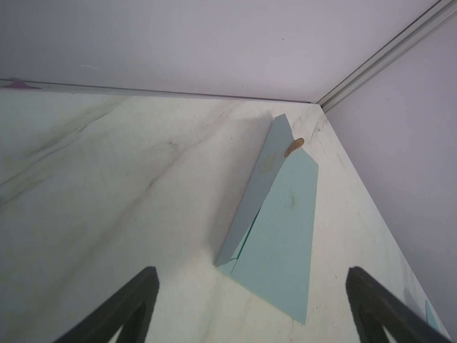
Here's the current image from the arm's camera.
range to the pale green envelope at (x=264, y=257) from gripper tips (inches)	4
